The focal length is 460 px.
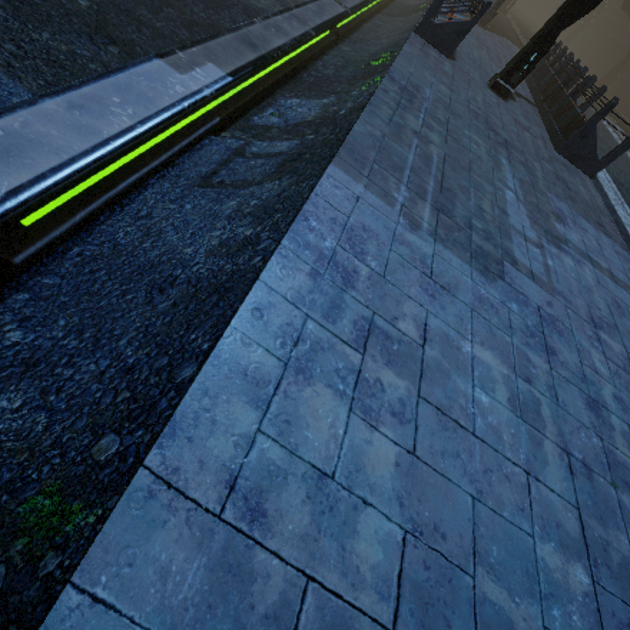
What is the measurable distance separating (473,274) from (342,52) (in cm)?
765

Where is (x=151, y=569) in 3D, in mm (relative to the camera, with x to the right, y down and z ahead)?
(-557, 844, 1569)

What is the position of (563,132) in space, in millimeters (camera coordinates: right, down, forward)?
(5473, -4119, 10547)

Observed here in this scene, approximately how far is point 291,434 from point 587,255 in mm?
6049

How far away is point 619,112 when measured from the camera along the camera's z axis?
30.4m

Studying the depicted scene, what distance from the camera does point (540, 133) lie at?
10597mm

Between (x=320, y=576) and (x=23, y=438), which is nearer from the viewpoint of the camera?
(x=320, y=576)

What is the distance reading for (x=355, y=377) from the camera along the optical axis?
105 inches

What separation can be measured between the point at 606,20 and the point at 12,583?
58427mm

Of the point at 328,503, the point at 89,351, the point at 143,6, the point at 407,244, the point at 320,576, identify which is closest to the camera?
the point at 320,576

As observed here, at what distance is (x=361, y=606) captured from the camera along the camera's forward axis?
195 centimetres

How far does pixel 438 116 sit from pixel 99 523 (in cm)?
699

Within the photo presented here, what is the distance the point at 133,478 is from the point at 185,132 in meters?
3.95

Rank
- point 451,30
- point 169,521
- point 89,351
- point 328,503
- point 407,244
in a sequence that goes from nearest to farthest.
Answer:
point 169,521 → point 328,503 → point 89,351 → point 407,244 → point 451,30

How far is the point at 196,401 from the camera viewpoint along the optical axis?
6.55 ft

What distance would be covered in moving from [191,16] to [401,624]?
8.12 meters

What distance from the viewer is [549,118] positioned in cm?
1165

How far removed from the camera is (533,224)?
621 centimetres

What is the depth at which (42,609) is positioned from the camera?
144cm

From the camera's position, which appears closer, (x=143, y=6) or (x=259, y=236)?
(x=259, y=236)

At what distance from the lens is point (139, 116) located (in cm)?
346

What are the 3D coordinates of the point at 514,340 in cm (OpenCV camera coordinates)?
(161, 18, 401)

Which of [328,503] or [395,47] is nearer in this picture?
[328,503]
